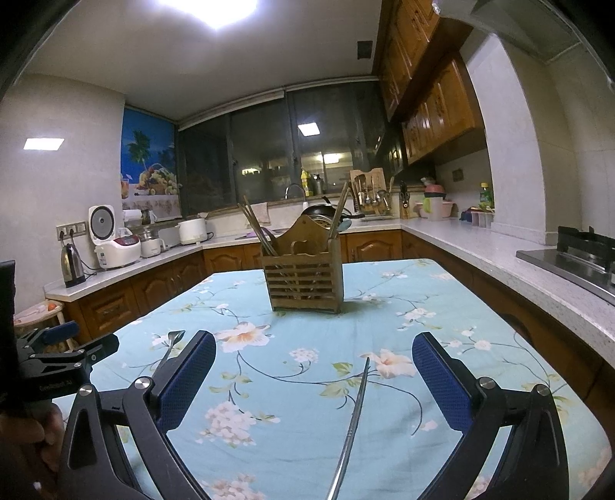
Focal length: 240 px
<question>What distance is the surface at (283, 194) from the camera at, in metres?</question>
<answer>The camera is 2.164 m from the surface at (283, 194).</answer>
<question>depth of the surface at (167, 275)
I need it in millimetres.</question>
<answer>Around 1271 mm.</answer>
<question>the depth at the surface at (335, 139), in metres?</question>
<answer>Somewhere near 1.991 m.</answer>
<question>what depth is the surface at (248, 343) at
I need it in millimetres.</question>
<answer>Maybe 358 mm.</answer>
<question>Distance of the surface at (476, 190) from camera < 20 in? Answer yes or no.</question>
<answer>No</answer>
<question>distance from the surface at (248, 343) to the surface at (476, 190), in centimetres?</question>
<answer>My estimate is 156.0 cm.</answer>
